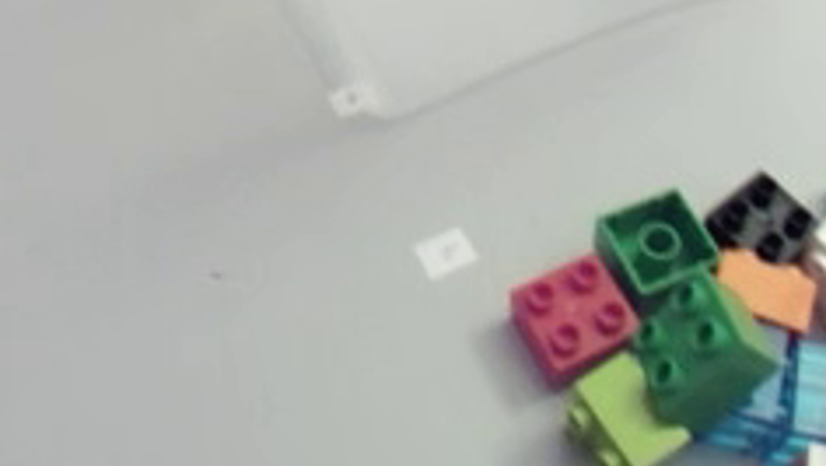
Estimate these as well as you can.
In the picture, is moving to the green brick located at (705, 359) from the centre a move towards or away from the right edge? towards
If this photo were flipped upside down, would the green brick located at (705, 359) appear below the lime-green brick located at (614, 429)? yes
